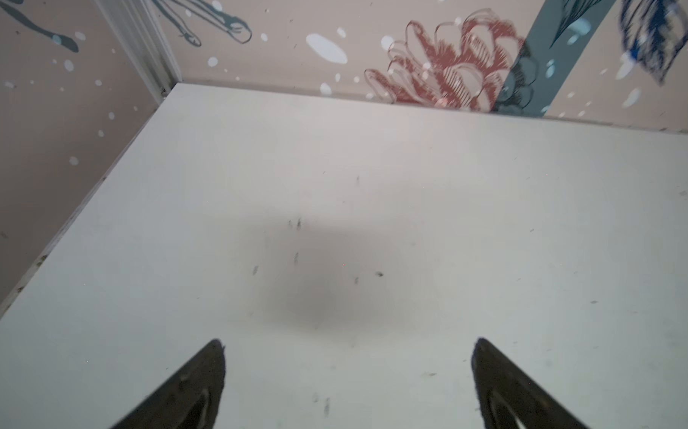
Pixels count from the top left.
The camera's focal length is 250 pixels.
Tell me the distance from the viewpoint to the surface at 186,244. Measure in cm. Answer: 26
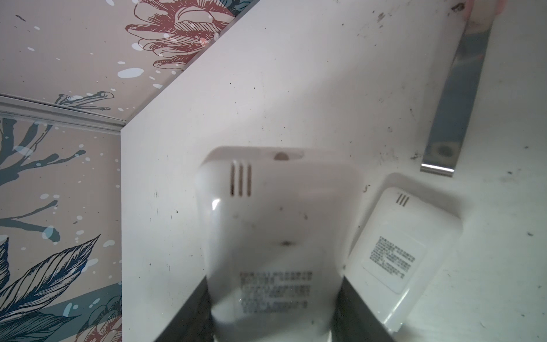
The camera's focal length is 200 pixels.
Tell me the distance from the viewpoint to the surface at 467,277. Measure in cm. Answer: 14
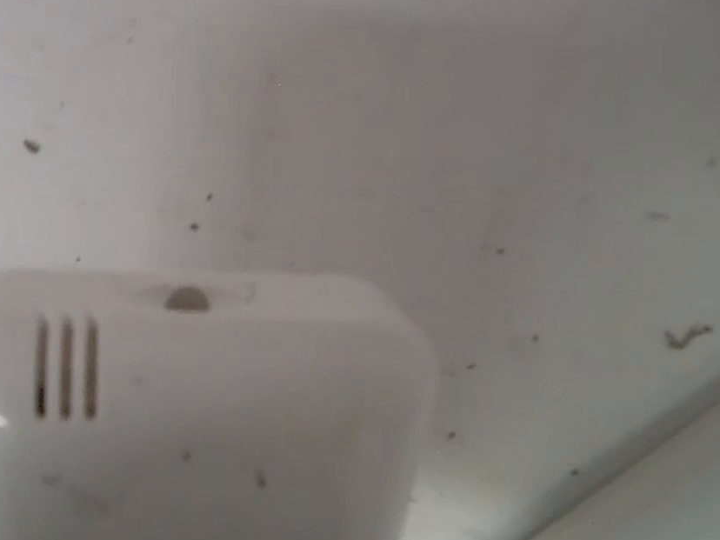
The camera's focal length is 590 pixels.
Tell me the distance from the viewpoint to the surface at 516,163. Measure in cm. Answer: 13
